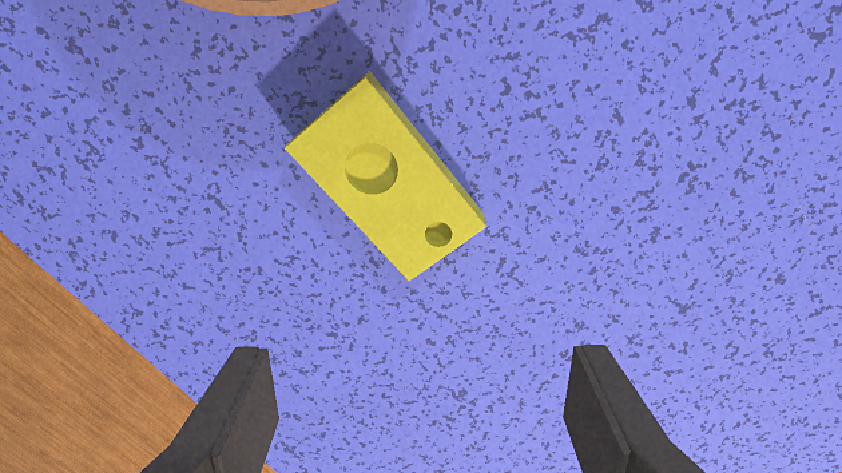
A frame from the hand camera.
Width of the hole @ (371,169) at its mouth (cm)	2.8
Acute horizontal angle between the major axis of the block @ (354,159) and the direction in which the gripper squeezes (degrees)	51
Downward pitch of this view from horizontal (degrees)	65
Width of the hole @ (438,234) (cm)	1.6
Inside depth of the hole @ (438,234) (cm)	0.7
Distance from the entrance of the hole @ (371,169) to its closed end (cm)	0.5
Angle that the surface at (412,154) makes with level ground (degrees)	0
